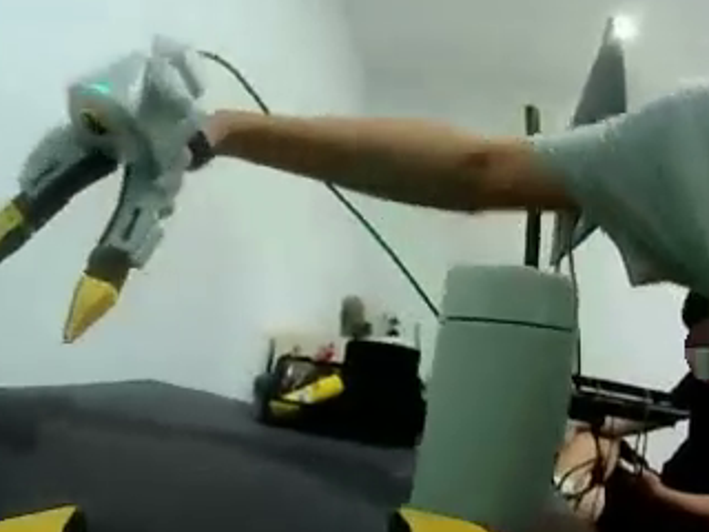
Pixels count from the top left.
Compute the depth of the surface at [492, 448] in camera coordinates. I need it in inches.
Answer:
I'd estimate 6.1 in.
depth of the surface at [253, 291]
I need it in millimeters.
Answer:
That's 1225 mm.
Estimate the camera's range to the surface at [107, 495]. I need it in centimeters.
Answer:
Depth: 25.1 cm.
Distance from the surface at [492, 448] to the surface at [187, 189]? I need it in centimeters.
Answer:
Just about 84.8 cm.
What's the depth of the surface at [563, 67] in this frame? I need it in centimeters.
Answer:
It's about 220.6 cm away.
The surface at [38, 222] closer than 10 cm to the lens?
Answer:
No.
